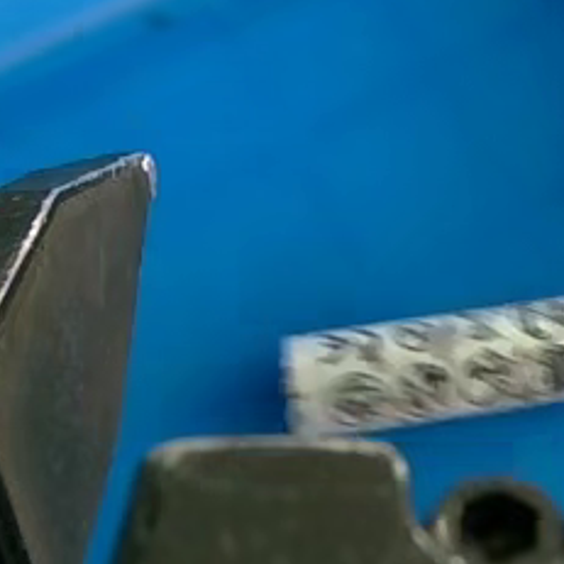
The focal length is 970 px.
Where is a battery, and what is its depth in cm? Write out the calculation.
Pixel: (462, 360)
Edges: (458, 313), (472, 412)
Apparent span = sqrt((472 - 458)**2 + (412 - 313)**2) = 100 px
True span ~ 1.3 cm
Distance from the camera = focal length * true span / apparent span = 970 * 1.3 / 100 = 12.6 cm
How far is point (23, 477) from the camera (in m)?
0.064
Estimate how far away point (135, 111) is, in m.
0.149
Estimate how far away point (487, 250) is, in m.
0.144
